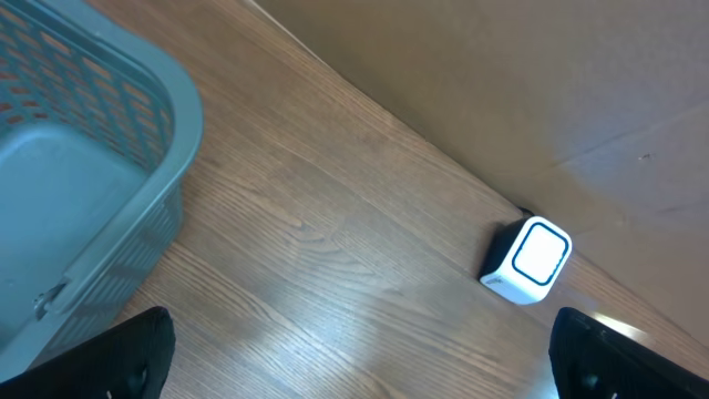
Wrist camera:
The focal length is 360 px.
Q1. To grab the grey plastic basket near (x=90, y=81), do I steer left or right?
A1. left

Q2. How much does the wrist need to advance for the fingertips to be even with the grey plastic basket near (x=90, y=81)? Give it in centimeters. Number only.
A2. 25.3

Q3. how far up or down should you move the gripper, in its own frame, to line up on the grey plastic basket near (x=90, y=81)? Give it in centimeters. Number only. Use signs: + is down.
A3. -2.9

